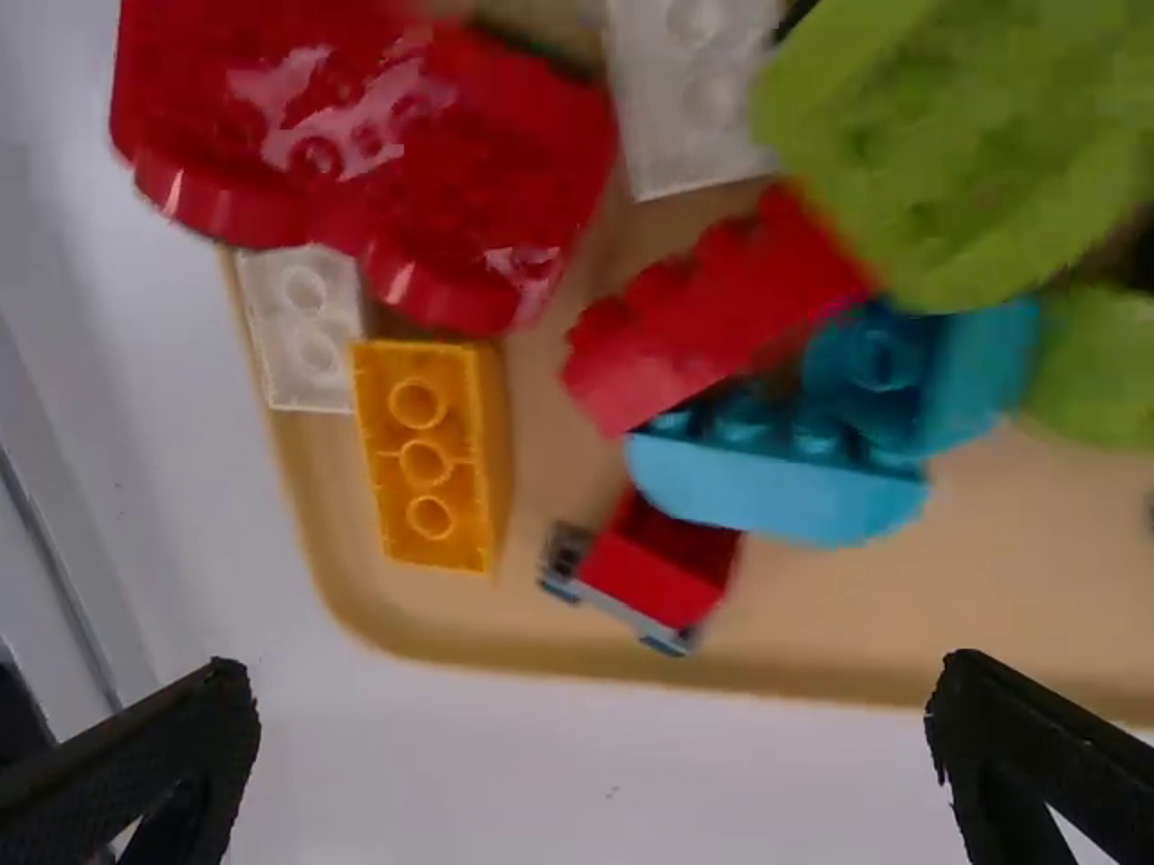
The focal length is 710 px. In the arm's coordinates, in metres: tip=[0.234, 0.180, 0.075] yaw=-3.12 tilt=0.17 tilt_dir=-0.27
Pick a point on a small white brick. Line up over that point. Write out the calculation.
Small white brick: pixel (296, 328)
Going straight down, the gripper lands at: (647, 467)
Gap right in the image: about -0.094 m
Gap up in the image: about 0.024 m
Image right, in the arm's axes = (cos(yaw), sin(yaw)) = (cos(-3.12), sin(-3.12)) = (-1.000, -0.022)
Image up, in the arm's axes = (-sin(yaw), cos(yaw)) = (0.022, -1.000)
Move = gap right * image right + gap up * image up = -0.094 * (-1.000, -0.022) + 0.024 * (0.022, -1.000) = (0.095, -0.022) m
Target = tip + move = (0.234, 0.180) + (0.095, -0.022) = (0.329, 0.158) m
Length of the move = sqrt(0.095^2 + (-0.022)^2) = 0.098 m
Lined up already (within 0.02 m)? 0.098 >= 0.02, so no
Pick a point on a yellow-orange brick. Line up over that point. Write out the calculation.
Yellow-orange brick: pixel (430, 455)
Going straight down, the gripper lands at: (647, 467)
Gap right in the image: about -0.057 m
Gap up in the image: about -0.007 m
Image right, in the arm's axes = (cos(yaw), sin(yaw)) = (cos(-3.12), sin(-3.12)) = (-1.000, -0.022)
Image up, in the arm's axes = (-sin(yaw), cos(yaw)) = (0.022, -1.000)
Move = gap right * image right + gap up * image up = -0.057 * (-1.000, -0.022) + (-0.007) * (0.022, -1.000) = (0.057, 0.008) m
Target = tip + move = (0.234, 0.180) + (0.057, 0.008) = (0.291, 0.188) m
Length of the move = sqrt(0.057^2 + 0.008^2) = 0.058 m
Lined up already (within 0.02 m)? 0.058 >= 0.02, so no
